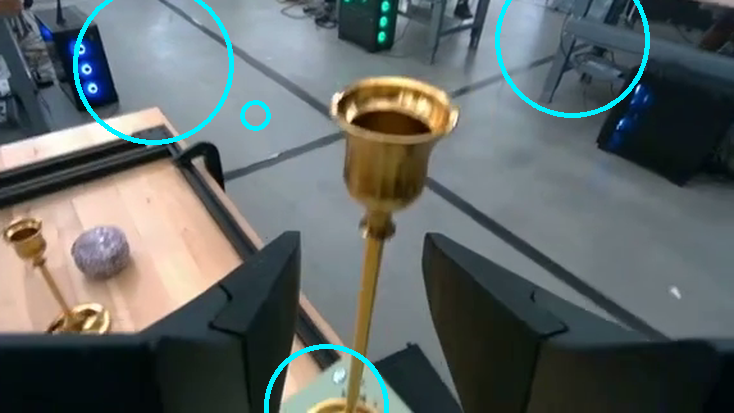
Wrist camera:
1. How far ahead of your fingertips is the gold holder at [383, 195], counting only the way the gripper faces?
Approximately 0.010 metres.
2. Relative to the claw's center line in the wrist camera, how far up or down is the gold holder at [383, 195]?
A correction of 0.011 metres up.
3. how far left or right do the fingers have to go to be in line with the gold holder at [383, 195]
I'd say 0.005 metres to the right.
